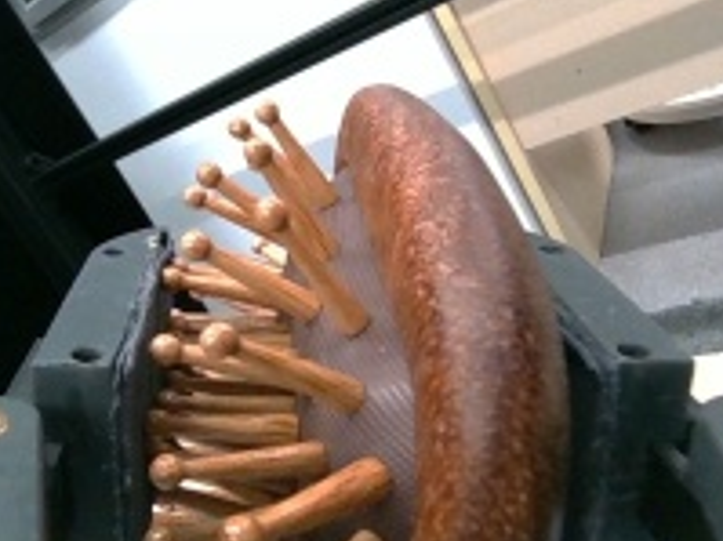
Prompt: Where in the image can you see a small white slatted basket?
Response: I don't see the small white slatted basket anywhere in the frame.

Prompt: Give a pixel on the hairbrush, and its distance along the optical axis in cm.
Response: column 455, row 408, 7.2 cm

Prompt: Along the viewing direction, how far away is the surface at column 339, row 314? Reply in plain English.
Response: By my estimate, the surface at column 339, row 314 is 9.6 cm from the camera.

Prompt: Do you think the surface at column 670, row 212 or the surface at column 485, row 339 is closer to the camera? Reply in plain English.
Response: Of the surface at column 670, row 212 and the surface at column 485, row 339, the camera is closer to the surface at column 485, row 339.

